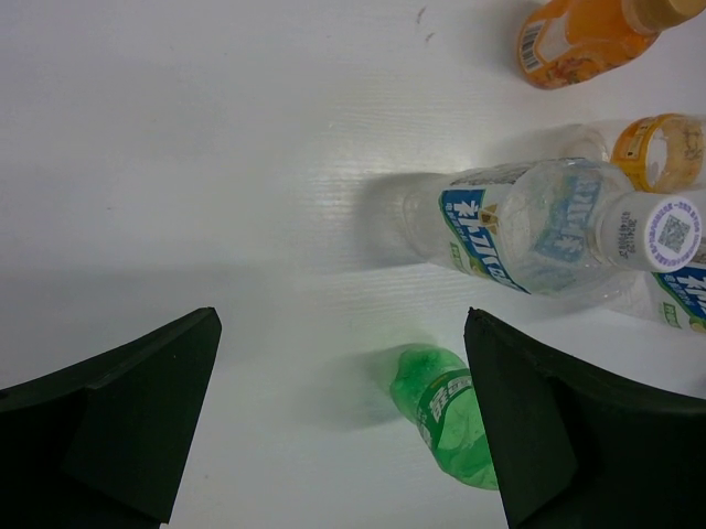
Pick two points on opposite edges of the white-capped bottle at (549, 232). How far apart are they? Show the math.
True span: about 6.4 cm
Opposite edges: (540, 293), (560, 160)
Apparent span = sqrt((560 - 540)^2 + (293 - 160)^2) = 134 px
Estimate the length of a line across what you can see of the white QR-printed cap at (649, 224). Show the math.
True span: about 2.8 cm
Opposite edges: (645, 270), (653, 194)
Apparent span = sqrt((653 - 645)^2 + (270 - 194)^2) = 76 px
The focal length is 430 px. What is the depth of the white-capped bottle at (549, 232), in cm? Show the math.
Depth = focal length * true span / apparent span = 430 * 6.4 / 134 = 20.5 cm
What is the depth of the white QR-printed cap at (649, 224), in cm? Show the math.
Depth = focal length * true span / apparent span = 430 * 2.8 / 76 = 15.8 cm
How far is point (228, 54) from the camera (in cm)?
28.7
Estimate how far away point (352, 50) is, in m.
0.308
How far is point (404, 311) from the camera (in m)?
0.348
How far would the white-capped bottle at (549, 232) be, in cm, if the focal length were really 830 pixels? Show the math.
Depth = focal length * true span / apparent span = 830 * 6.4 / 134 = 39.6 cm
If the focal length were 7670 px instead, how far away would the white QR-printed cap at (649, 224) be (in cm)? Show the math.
Depth = focal length * true span / apparent span = 7670 * 2.8 / 76 = 282.6 cm
